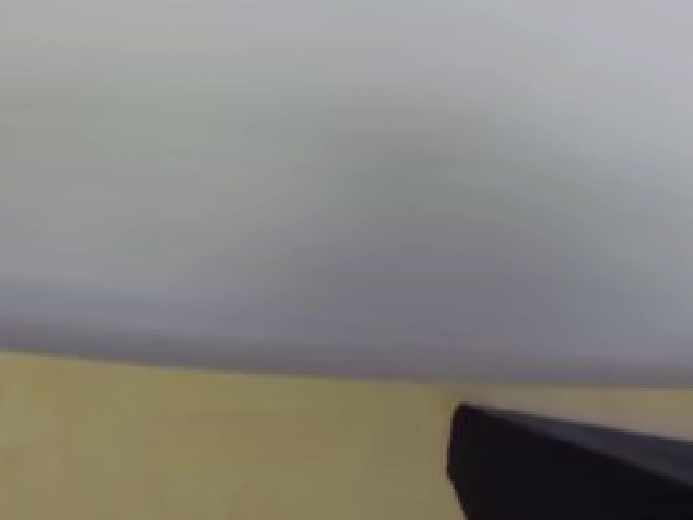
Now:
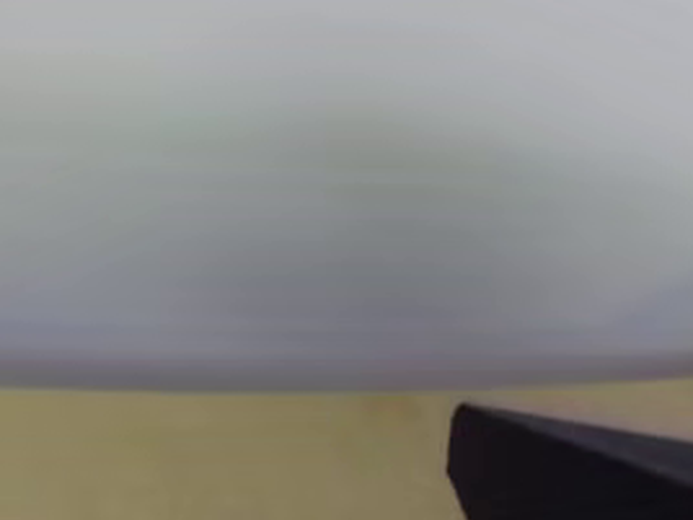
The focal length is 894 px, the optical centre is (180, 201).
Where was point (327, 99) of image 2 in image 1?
[416, 87]
